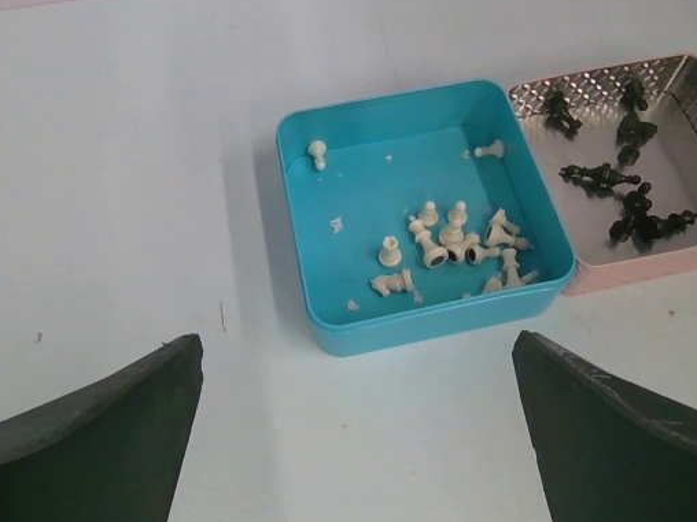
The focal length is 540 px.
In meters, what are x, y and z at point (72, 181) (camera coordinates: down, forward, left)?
(-0.069, 0.474, 0.240)

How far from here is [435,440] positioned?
1.173ft

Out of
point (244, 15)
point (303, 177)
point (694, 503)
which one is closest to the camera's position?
point (694, 503)

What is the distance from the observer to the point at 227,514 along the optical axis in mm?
344

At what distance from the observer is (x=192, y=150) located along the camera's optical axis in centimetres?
48.3

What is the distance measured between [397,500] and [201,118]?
36.7 centimetres

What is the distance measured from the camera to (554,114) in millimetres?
464

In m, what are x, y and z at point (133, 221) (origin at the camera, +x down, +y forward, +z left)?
(-0.033, 0.452, 0.179)

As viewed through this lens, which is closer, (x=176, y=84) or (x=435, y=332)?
(x=435, y=332)

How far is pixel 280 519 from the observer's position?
34.0 cm

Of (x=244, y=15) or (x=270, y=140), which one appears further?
(x=244, y=15)

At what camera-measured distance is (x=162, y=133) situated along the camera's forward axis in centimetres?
49.3

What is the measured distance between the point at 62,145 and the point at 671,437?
53.4 cm

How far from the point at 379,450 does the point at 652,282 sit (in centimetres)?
24.3

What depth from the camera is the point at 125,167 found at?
1.569 feet

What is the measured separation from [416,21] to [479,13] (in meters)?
0.07

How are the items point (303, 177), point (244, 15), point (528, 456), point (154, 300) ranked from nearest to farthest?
point (528, 456)
point (154, 300)
point (303, 177)
point (244, 15)

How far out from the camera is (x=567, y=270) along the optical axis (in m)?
0.36

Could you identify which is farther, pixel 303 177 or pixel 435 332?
pixel 303 177

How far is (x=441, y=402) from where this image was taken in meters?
0.37

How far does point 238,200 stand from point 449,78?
229 millimetres

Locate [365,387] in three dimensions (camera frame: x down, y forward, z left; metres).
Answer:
(0.090, 0.377, -0.012)

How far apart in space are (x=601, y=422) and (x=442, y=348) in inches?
11.62
